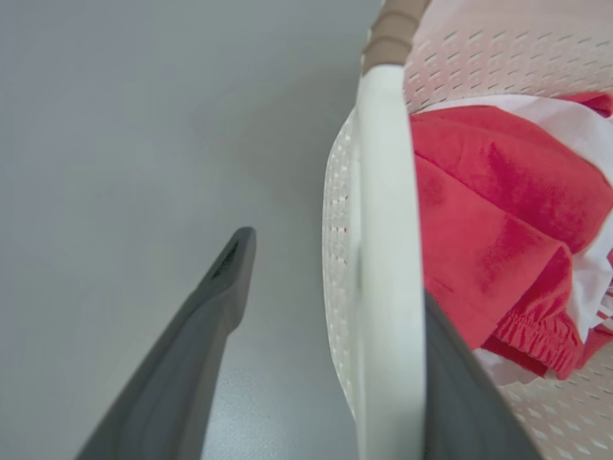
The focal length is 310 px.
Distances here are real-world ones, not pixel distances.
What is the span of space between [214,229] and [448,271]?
143mm

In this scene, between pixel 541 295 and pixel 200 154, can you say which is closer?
pixel 541 295

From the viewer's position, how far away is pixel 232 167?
20.7 cm

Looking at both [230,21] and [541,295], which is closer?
[541,295]

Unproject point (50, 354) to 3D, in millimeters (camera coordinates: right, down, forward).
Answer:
(-168, 82, 197)

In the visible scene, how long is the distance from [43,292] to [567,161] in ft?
0.99

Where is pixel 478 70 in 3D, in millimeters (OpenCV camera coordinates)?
(80, -74, 142)

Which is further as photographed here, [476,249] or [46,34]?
[46,34]

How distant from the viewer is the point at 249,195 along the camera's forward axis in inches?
8.23

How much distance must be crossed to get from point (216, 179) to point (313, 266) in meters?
0.09

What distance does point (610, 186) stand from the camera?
14.2 cm

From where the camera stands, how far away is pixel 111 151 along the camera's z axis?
0.20 metres

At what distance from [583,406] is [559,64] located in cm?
18.7

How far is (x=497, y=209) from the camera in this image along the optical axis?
136 mm

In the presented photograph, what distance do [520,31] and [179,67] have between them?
18.9cm

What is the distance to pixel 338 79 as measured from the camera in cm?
20.9

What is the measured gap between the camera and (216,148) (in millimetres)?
205

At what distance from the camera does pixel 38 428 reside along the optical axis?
0.20m

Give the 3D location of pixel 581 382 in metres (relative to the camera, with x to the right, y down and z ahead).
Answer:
(0.169, 0.094, 0.190)

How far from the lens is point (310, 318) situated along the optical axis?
0.719 feet

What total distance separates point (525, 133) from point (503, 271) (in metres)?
0.06
